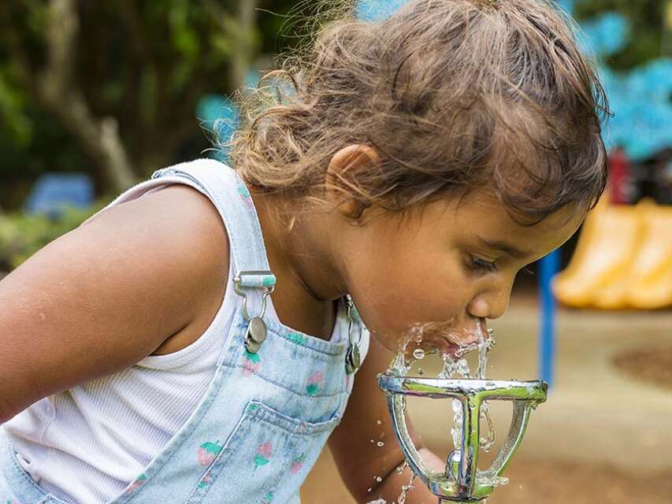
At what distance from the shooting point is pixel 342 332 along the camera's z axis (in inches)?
54.0

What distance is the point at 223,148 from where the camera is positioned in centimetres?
147

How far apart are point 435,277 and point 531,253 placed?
111 mm

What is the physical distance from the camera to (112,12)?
8.02 meters

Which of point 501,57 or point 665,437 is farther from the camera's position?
point 665,437

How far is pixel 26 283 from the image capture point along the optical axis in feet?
3.43

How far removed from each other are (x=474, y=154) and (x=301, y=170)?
0.20m

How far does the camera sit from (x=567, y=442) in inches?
188

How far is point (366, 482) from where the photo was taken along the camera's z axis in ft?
4.90

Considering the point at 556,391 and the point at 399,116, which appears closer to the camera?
the point at 399,116

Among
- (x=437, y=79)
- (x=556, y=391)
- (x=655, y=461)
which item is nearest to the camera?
(x=437, y=79)

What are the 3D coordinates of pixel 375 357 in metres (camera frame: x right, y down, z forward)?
(0.05, 0.14, 1.49)

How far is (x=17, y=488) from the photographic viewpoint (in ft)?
4.14

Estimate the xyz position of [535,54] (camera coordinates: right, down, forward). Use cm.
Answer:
(21, -20, 116)

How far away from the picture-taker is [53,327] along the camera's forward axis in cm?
104

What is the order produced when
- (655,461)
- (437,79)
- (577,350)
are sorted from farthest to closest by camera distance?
1. (577,350)
2. (655,461)
3. (437,79)

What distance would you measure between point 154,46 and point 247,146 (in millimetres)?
6217

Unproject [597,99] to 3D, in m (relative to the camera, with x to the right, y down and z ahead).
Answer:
(0.29, -0.17, 1.24)

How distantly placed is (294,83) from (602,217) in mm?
6908

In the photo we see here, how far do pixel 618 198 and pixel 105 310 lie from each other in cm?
806

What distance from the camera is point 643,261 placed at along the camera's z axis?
7388 mm

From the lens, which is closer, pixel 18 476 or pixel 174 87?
pixel 18 476

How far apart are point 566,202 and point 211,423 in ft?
1.45
